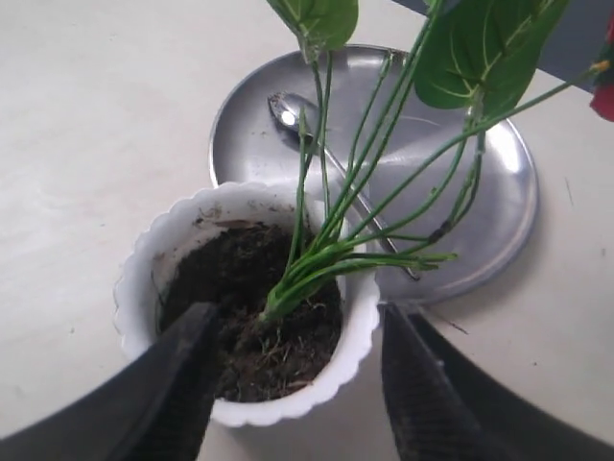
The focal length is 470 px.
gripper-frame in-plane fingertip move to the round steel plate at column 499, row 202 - Right: 16 cm and down: 5 cm.
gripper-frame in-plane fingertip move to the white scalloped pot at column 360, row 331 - Right: 3 cm and down: 6 cm.
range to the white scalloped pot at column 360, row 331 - 23 cm.
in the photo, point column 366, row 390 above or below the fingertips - Below.
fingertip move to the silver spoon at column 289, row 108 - Left: 1 cm, up: 1 cm and forward: 30 cm.
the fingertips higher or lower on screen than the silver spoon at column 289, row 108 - Lower.
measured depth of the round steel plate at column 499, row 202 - 37 cm.
